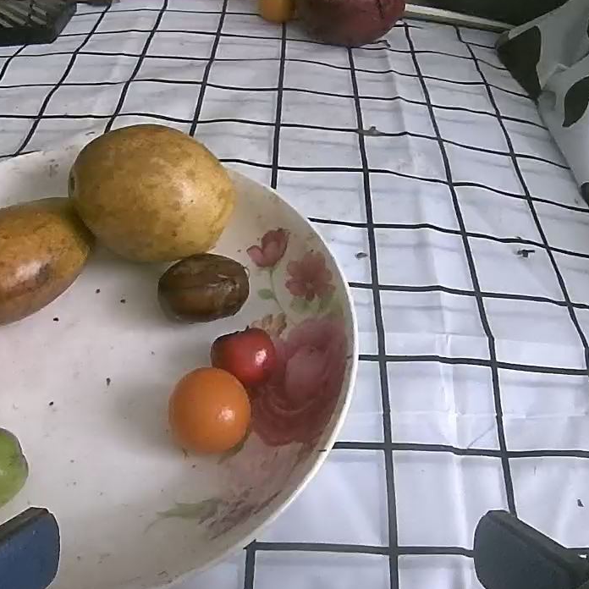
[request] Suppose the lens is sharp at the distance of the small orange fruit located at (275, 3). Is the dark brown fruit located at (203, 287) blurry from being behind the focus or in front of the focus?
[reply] in front of the focus
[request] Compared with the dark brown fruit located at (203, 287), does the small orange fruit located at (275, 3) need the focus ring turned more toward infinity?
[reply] yes
